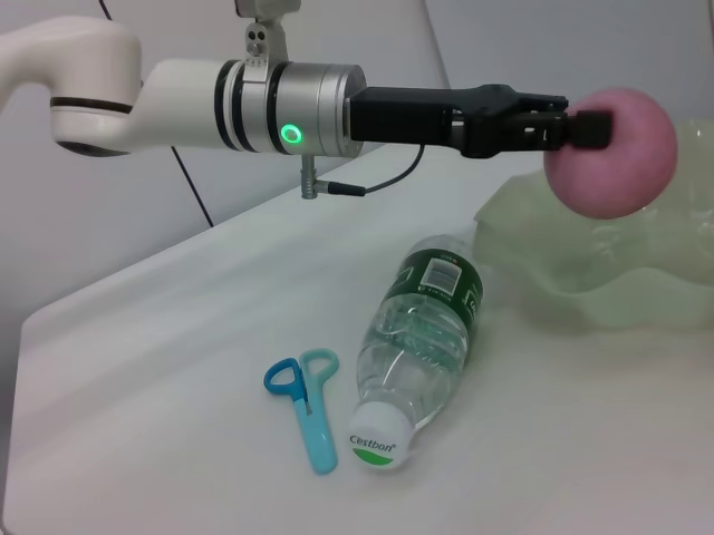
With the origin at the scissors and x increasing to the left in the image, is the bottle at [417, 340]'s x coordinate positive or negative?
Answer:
negative
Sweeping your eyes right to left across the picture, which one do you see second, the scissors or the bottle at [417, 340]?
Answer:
the scissors
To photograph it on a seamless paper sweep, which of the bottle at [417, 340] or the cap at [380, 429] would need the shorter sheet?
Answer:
the cap
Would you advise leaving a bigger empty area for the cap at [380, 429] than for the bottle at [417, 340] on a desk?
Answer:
no
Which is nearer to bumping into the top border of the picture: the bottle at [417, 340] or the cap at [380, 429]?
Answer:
the bottle
